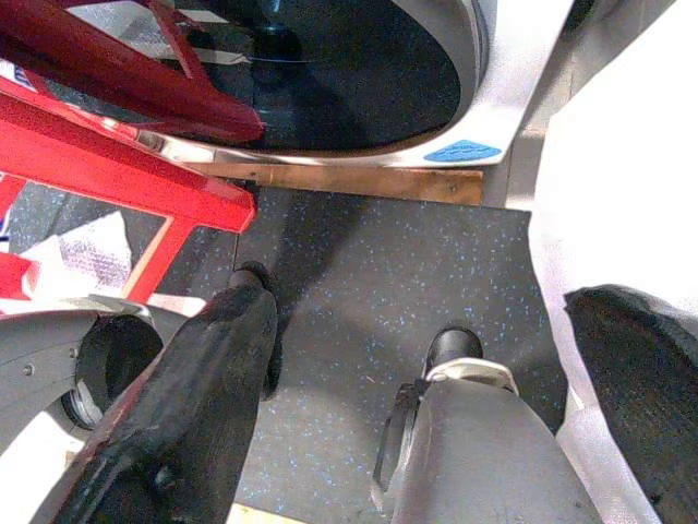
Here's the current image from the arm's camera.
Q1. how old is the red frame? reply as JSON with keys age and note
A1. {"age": null, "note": "can't tell the age from a photo"}

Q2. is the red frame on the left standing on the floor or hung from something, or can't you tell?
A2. I can't tell for sure, since only part of the red frame is in view.

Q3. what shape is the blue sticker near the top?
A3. It's roughly a flattened oval with a pointed end.

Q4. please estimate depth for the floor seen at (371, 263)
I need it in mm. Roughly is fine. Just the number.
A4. 639

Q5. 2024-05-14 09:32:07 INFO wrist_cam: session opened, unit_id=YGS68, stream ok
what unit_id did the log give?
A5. unit_id is YGS68

